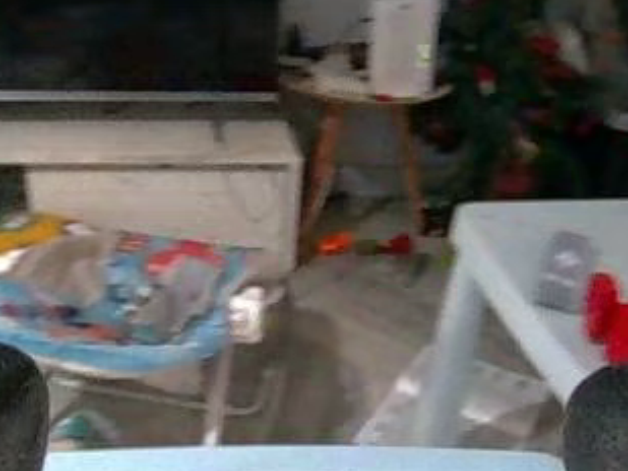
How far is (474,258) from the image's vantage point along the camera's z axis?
1.005m

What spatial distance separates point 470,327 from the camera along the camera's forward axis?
1101mm

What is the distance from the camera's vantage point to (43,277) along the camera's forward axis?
48.13 inches

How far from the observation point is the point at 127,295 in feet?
4.411

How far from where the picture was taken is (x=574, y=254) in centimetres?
95.3

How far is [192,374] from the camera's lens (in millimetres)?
1039

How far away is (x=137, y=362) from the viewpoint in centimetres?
95.3

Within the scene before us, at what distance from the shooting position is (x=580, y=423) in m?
0.104

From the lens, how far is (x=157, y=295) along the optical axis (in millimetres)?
1343
